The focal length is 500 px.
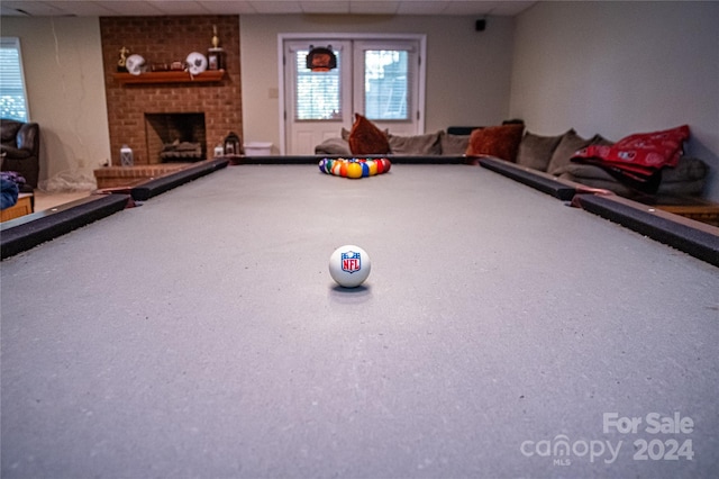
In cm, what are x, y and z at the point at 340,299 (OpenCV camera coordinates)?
(-3, 11, 93)

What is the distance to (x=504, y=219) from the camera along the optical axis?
5.49 feet

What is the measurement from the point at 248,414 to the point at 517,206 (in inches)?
61.9

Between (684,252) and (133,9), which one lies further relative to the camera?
(133,9)

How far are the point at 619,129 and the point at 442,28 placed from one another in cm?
331

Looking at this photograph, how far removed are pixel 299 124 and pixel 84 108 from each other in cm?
295

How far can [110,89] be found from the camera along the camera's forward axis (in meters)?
6.80

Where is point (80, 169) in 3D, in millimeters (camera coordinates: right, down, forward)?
(-3933, -989, 7047)

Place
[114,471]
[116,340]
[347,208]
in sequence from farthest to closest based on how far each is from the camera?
[347,208] > [116,340] > [114,471]

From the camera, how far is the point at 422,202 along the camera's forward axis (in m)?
2.00

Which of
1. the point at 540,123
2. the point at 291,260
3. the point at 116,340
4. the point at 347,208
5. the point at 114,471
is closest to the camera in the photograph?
the point at 114,471

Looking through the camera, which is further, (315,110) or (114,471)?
(315,110)

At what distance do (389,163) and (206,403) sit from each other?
2655 mm

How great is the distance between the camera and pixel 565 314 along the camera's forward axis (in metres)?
0.87

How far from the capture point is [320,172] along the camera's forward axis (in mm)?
3020

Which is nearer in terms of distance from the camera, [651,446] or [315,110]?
[651,446]

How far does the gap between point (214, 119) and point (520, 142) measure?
4.07 meters

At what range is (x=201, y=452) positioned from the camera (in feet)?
1.64

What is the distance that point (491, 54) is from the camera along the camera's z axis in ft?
22.4

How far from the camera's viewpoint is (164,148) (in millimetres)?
7207

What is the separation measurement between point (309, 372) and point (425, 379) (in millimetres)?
150

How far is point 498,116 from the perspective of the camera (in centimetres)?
702

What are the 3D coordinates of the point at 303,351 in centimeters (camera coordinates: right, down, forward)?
(-8, 16, 71)
